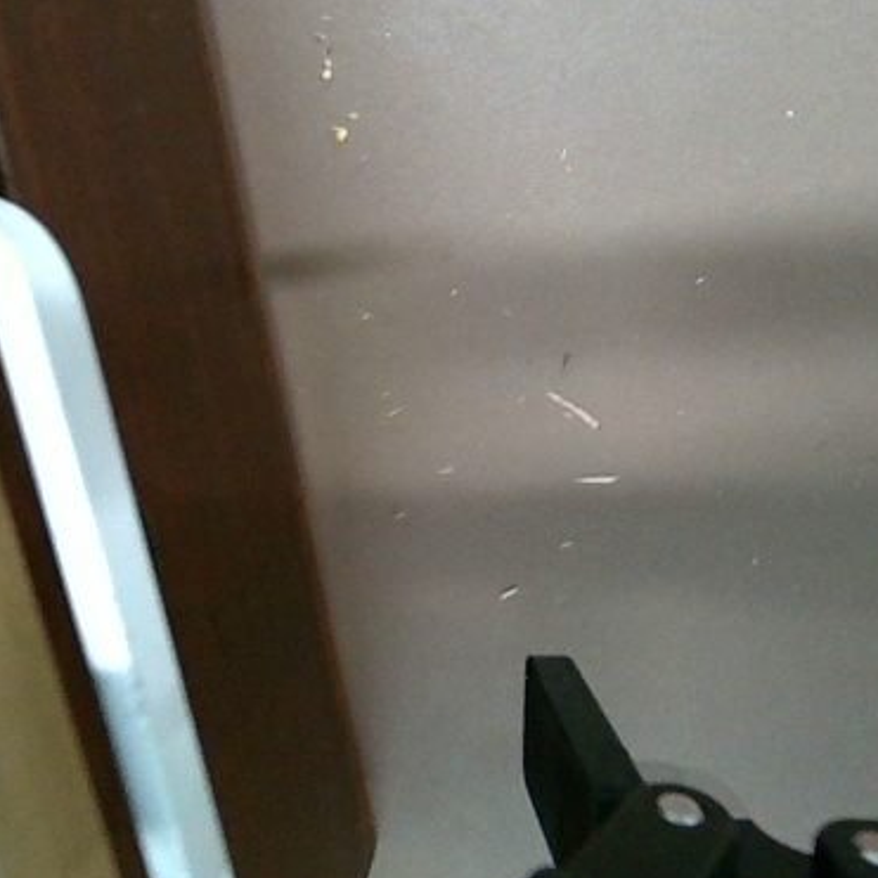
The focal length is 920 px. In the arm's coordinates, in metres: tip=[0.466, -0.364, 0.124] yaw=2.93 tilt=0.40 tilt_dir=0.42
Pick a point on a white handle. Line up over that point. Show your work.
White handle: at (10, 261)
Where the gripper would land: (248, 695)
Offset right in the picture ≈ -0.023 m
Offset up in the picture ≈ 0.083 m
Picture right, in the arm's axes = (cos(yaw), sin(yaw)) = (cos(2.93), sin(2.93)) = (-0.978, 0.210)
Picture up, in the arm's axes = (-sin(yaw), cos(yaw)) = (-0.210, -0.978)
Move = offset right × picture right + offset up × picture up = -0.023 × (-0.978, 0.210) + 0.083 × (-0.210, -0.978) = (0.005, -0.086) m
New position = tip + move = (0.466, -0.364) + (0.005, -0.086) = (0.471, -0.450) m
Length of the move = √(0.005² + (-0.086)²) = 0.086 m
Lined up before moving (within 0.02 m)? 0.086 ≥ 0.02, so no
